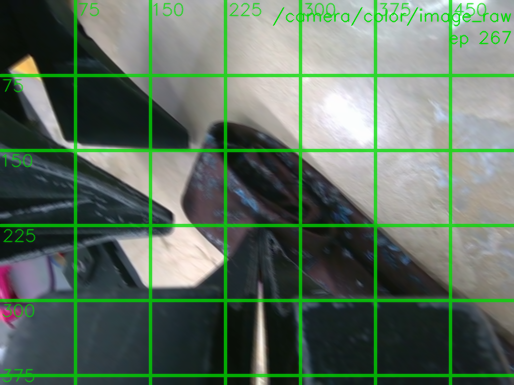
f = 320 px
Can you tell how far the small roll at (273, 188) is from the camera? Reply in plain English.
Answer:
From the lens, the small roll at (273, 188) is about 149 mm away.
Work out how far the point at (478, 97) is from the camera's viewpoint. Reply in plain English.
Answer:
The point at (478, 97) lies at roughly 111 mm from the camera.
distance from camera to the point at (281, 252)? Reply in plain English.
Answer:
By my estimate, the point at (281, 252) is 114 mm from the camera.
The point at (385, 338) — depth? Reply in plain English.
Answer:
The image puts the point at (385, 338) at a depth of 31 mm.
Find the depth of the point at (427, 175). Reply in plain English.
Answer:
Looking through the camera, the point at (427, 175) is about 127 mm away.
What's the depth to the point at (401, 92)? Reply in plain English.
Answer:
In this image, the depth of the point at (401, 92) is roughly 125 mm.
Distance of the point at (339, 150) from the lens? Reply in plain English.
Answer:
The range from the camera to the point at (339, 150) is 147 mm.
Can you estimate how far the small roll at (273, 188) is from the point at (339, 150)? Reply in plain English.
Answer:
Straight-line distance, the point at (339, 150) to the small roll at (273, 188): 36 mm.
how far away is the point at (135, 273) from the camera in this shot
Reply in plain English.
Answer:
By my estimate, the point at (135, 273) is 306 mm from the camera.
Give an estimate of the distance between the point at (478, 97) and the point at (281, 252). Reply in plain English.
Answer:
From the point at (478, 97) to the point at (281, 252) it is 89 mm.
